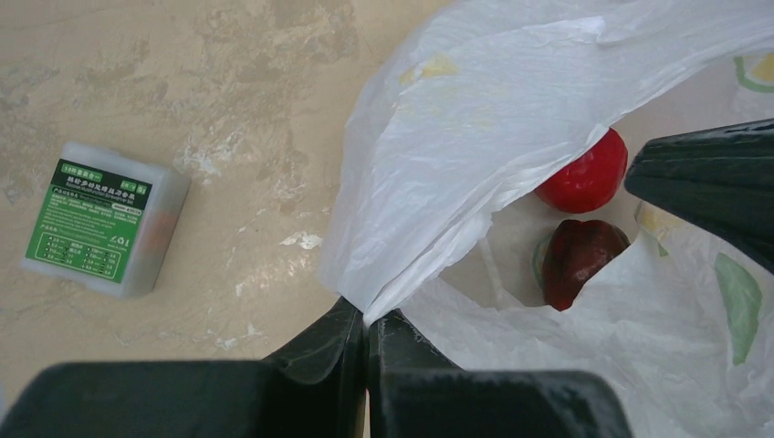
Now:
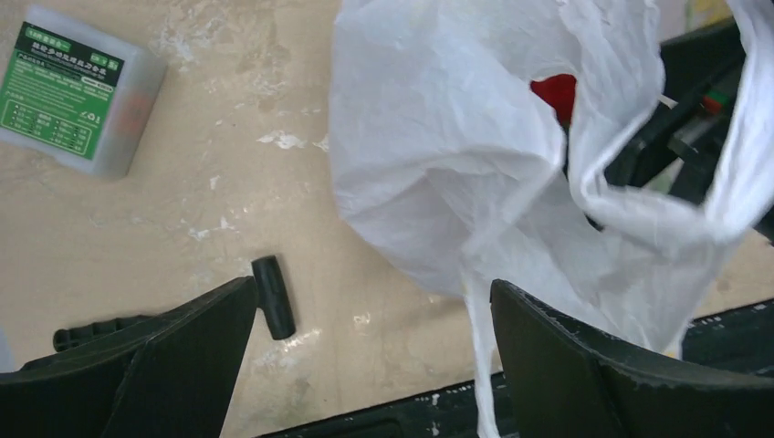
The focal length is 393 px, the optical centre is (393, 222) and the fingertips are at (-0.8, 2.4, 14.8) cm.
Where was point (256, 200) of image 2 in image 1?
[282, 303]
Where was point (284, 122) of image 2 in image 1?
[305, 223]
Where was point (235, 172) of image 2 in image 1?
[260, 276]
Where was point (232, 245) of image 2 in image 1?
[261, 351]
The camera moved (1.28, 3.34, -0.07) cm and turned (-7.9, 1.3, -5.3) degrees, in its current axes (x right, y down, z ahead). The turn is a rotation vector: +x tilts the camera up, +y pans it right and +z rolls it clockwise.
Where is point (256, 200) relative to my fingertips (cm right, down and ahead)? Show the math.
Same point in image 1: (282, 303)
Lens distortion: small
Without the rotation = (282, 303) rotated by (7.9, -1.3, 5.3) degrees = (270, 237)
Disparity in y = 237 - 200 = 37 px
Pixels from centre = 237 - 222 = 15 px
Depth = (focal length * move down - pixels from centre * move ahead) / disparity = (393 * 3.34 - 15 * (-0.07)) / 37 = (1312.62 - (-1.05)) / 37 = 1313.67 / 37 = 35.5 cm
Right of the camera = (x - centre x) * depth / focal length = (256 - 393) * 35.5 / 393 = -12.4 cm
Down from the camera = (y - centre y) * depth / focal length = (200 - 222) * 35.5 / 393 = -2.0 cm
From the fingertips = (right, down, depth) - fingertips = (-12.4, -2.0, 35.5) - (-0.8, 2.4, 14.8) = (-11.6, -4.4, 20.7) cm
Between the fingers? no
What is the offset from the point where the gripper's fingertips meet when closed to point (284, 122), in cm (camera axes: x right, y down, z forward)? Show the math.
Same point in image 1: (305, 223)
Lens distortion: small
Without the rotation = (305, 223) rotated by (7.9, -1.3, 5.3) degrees = (297, 160)
Disparity in y = 160 - 122 = 38 px
Pixels from centre = 160 - 222 = -62 px
Depth = (focal length * move down - pixels from centre * move ahead) / disparity = (393 * 3.34 - (-62) * (-0.07)) / 38 = (1312.62 - 4.34) / 38 = 1308.28 / 38 = 34.4 cm
Right of the camera = (x - centre x) * depth / focal length = (284 - 393) * 34.4 / 393 = -9.5 cm
Down from the camera = (y - centre y) * depth / focal length = (122 - 222) * 34.4 / 393 = -8.8 cm
From the fingertips = (right, down, depth) - fingertips = (-9.5, -8.8, 34.4) - (-0.8, 2.4, 14.8) = (-8.7, -11.2, 19.6) cm
Between the fingers? no
